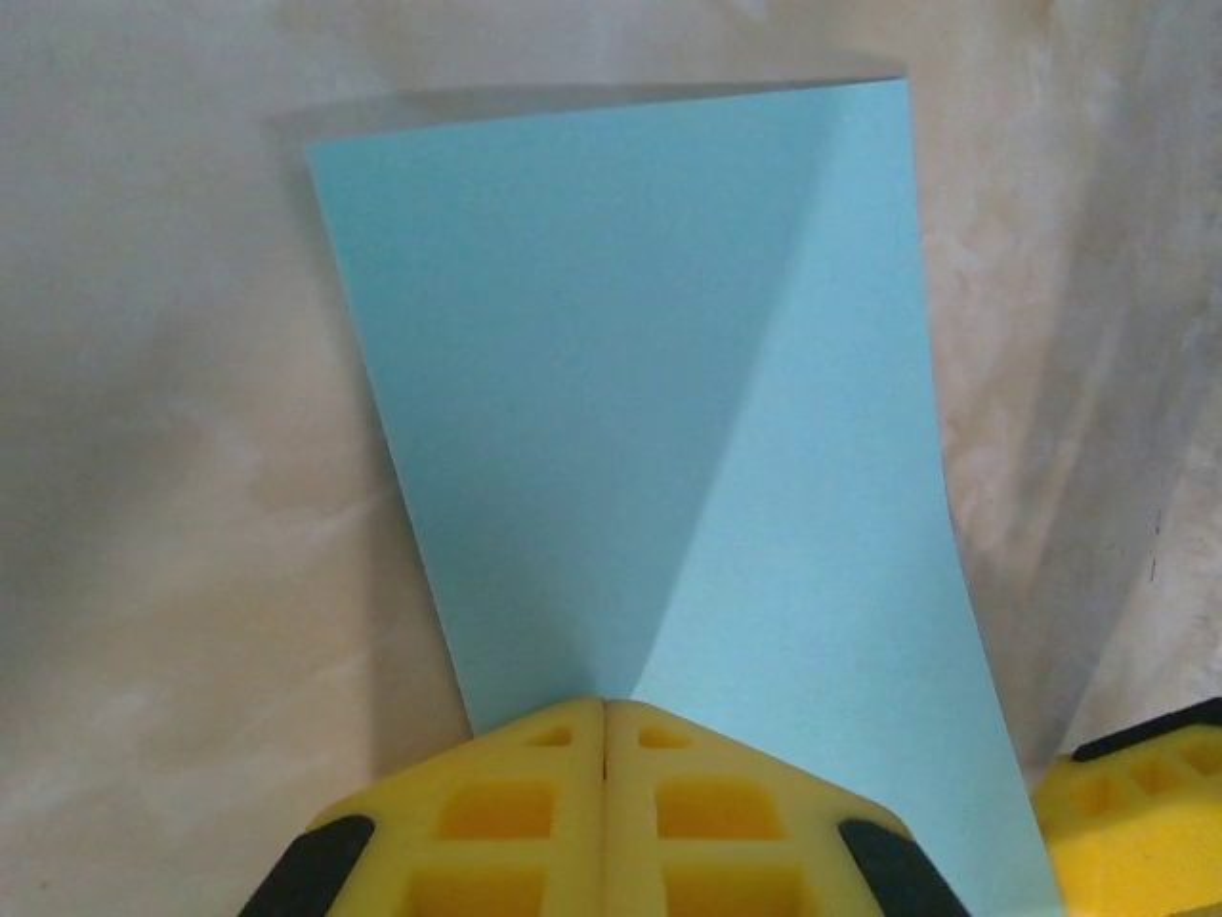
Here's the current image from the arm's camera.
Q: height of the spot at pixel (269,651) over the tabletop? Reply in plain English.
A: Relative to the tabletop, the height of the spot at pixel (269,651) is 0 mm.
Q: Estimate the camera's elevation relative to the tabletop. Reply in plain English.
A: The camera is 73 mm above the tabletop.
